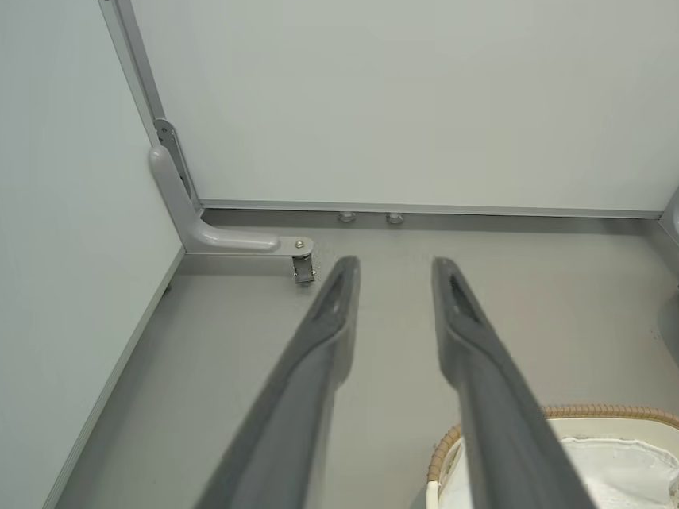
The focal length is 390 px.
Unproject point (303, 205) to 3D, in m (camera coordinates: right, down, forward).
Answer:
(-0.066, -0.096, 0.782)

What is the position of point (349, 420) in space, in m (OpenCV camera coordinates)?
(0.015, 0.210, 0.493)

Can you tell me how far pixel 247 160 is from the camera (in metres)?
0.74

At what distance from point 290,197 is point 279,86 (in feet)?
0.68

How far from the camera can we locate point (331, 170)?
0.74 meters

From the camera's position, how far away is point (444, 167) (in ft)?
2.37

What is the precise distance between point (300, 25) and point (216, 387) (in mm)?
540

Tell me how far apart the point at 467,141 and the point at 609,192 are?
32.3 centimetres

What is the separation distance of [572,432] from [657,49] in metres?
0.62

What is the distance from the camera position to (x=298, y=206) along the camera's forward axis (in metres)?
0.78

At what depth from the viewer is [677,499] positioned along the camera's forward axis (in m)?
0.35

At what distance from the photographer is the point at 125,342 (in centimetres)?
55.5

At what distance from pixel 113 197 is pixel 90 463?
1.065 feet

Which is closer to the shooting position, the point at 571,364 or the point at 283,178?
the point at 571,364

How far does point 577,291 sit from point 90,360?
0.75 meters

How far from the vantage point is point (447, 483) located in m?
0.32

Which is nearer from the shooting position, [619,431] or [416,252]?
[619,431]

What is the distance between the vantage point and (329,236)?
0.75 metres

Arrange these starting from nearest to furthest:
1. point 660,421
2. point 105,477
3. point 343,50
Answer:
point 660,421
point 105,477
point 343,50

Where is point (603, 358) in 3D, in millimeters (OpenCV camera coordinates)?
(412, 164, 563)

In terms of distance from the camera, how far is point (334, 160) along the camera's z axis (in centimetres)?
72.8

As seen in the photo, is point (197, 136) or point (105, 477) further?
point (197, 136)

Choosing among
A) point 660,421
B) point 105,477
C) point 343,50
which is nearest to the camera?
point 660,421
